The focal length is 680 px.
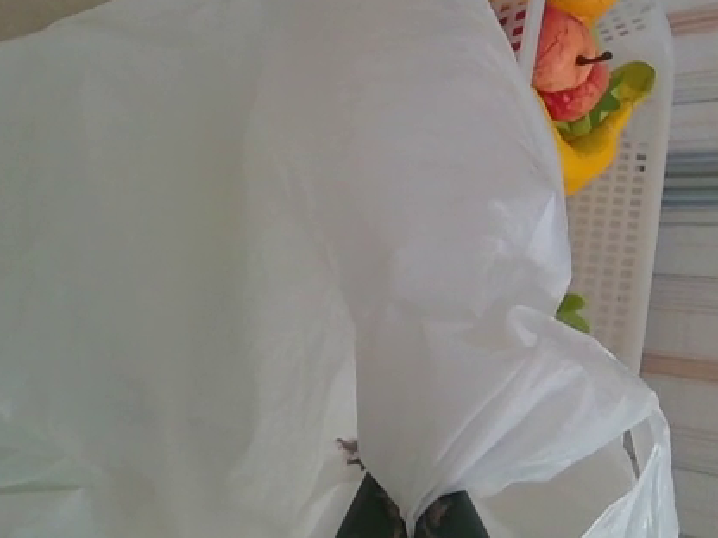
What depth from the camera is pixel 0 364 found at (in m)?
0.237

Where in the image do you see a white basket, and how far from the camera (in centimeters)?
(613, 233), 54.5 centimeters

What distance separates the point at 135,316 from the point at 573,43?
28.0cm

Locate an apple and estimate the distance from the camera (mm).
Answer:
(565,50), 377 mm

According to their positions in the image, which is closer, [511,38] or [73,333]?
[73,333]

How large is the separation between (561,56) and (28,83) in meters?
0.275

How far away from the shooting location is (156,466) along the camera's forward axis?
0.845 ft

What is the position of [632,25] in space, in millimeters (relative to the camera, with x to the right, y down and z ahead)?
(229, -204, 542)

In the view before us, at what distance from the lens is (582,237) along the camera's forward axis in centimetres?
55.5

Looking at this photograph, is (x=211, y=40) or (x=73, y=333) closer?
(x=73, y=333)

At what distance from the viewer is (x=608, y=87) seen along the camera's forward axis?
17.90 inches

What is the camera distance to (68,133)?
267 mm

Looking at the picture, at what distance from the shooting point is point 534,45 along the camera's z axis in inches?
13.99

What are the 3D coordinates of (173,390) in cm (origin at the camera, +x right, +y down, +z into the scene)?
(-7.3, 4.8, 27.1)

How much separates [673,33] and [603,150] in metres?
0.233

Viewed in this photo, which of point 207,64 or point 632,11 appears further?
point 632,11

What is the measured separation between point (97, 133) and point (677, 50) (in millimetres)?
609

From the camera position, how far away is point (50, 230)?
0.851 feet

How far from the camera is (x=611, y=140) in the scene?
0.515 metres
